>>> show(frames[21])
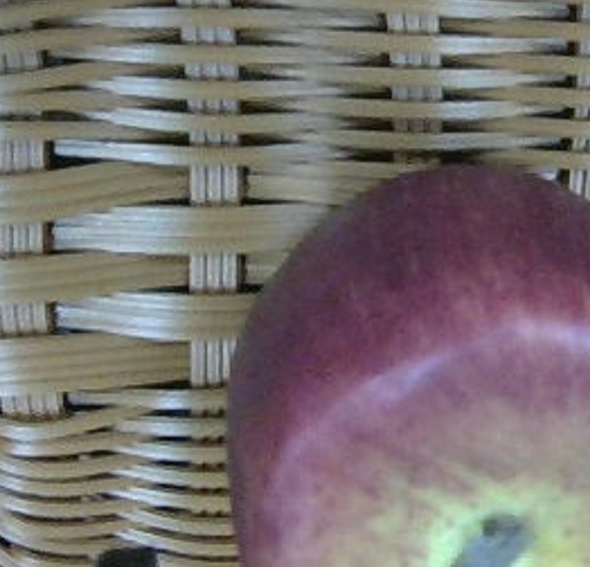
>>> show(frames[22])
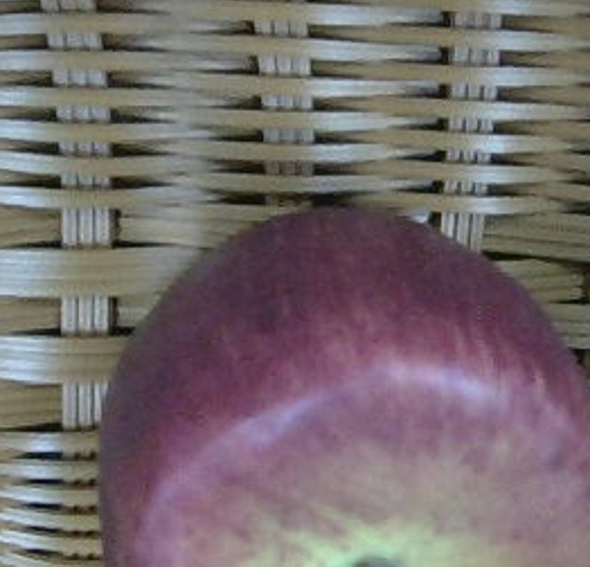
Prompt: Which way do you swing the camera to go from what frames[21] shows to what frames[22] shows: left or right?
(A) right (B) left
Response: (A) right

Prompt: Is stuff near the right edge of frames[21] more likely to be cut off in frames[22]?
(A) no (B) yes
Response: (A) no

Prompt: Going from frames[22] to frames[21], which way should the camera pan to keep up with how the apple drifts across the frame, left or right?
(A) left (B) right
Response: (B) right

